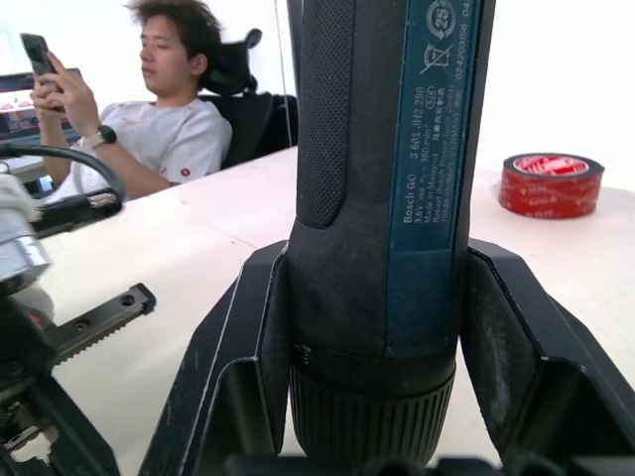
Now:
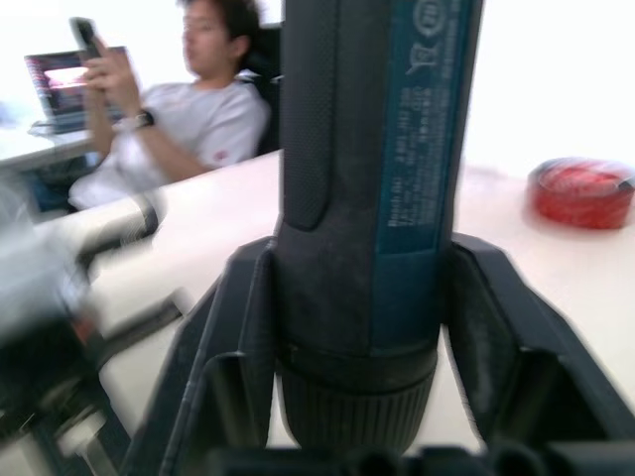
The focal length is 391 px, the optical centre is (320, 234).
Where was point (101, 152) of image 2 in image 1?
[57, 176]
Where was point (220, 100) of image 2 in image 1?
[182, 117]
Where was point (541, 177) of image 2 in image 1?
[509, 170]
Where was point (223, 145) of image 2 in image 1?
[188, 160]
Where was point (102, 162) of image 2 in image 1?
[59, 184]
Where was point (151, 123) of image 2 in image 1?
[112, 140]
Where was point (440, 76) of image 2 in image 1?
on the gripper
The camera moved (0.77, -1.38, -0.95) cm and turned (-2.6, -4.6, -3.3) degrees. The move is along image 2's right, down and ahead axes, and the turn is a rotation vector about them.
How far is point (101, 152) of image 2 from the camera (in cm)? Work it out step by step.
Same point in image 1: (57, 176)
Lens distortion: small
Without the rotation = (57, 176) rotated by (2.6, 4.6, 3.3) degrees = (102, 147)
Shift in y = 147 - 152 = -5 px, too small to triangulate
Estimated depth ≈ 90.6 cm
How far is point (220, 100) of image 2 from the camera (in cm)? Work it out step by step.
Same point in image 1: (182, 117)
Lens distortion: small
Without the rotation = (182, 117) rotated by (2.6, 4.6, 3.3) degrees = (222, 94)
Shift in y = 94 - 100 = -6 px, too small to triangulate
Estimated depth ≈ 99.3 cm
